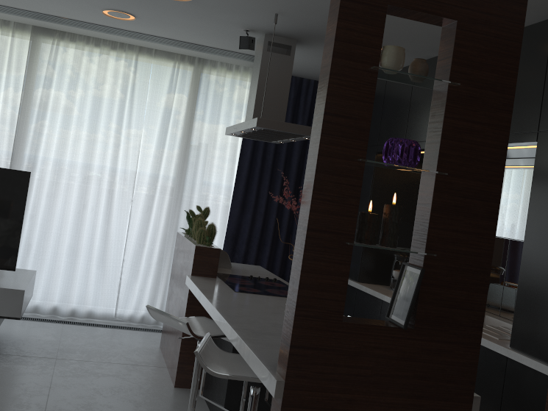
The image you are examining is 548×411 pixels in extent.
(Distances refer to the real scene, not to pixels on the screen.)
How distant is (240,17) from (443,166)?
2484 mm

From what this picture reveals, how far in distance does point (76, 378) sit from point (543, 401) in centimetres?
281

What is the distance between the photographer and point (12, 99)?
18.7 feet

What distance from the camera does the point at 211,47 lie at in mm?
5471

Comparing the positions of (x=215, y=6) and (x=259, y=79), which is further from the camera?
(x=259, y=79)

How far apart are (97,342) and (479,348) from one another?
3.61 m

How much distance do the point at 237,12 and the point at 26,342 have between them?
9.55 ft

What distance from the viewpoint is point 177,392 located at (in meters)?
4.32

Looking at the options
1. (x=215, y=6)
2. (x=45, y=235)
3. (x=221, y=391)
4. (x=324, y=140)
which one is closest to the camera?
(x=324, y=140)

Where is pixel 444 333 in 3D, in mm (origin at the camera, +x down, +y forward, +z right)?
(459, 2388, 614)

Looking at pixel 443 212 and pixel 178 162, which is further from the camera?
pixel 178 162

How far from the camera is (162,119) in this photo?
6014mm

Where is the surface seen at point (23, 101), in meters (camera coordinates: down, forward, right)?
(-0.93, 5.69, -2.23)

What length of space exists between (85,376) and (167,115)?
2.56 meters

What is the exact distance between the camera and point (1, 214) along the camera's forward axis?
4462 millimetres

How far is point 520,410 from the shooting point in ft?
11.1

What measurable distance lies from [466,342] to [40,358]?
10.7 feet

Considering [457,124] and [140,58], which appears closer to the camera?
[457,124]

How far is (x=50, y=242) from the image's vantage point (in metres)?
5.84

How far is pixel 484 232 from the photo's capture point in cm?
241

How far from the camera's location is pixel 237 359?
2909 millimetres

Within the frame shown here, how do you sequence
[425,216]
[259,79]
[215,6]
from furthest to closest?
[259,79]
[215,6]
[425,216]

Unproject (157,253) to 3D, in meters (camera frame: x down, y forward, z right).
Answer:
(0.45, 6.12, -1.10)
